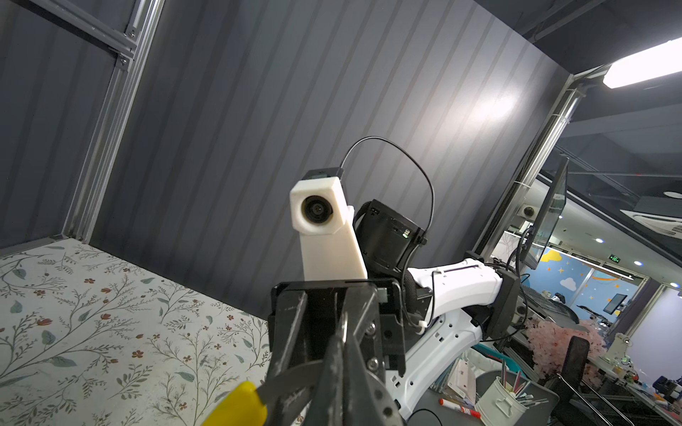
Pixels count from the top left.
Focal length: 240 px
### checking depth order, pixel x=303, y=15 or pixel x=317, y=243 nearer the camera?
pixel x=317, y=243

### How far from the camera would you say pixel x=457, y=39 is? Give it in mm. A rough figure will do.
about 607mm

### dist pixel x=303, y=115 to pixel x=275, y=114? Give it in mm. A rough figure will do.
about 71mm

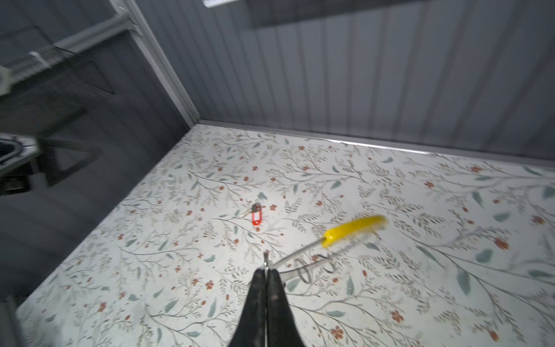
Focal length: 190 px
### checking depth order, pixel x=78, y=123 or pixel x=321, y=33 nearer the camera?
pixel x=321, y=33

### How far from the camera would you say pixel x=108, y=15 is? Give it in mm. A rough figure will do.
about 587mm

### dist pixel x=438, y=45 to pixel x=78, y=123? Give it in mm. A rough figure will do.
about 898mm

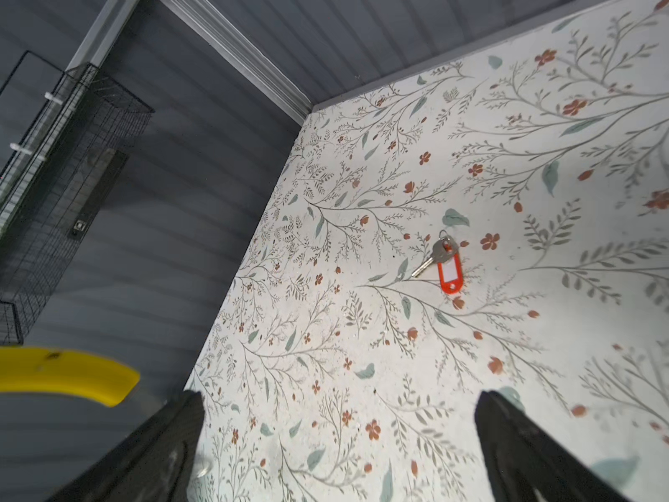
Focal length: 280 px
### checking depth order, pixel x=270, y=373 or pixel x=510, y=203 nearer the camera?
pixel x=510, y=203

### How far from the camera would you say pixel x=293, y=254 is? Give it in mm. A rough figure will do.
about 492mm

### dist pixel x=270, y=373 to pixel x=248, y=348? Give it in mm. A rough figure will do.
about 86mm

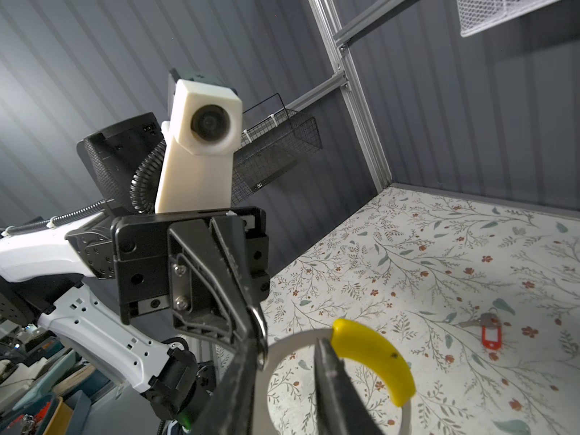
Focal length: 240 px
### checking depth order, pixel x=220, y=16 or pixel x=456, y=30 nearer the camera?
pixel x=456, y=30

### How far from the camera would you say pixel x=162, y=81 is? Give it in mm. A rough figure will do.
about 601mm

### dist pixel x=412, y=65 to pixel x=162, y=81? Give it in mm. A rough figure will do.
about 617mm

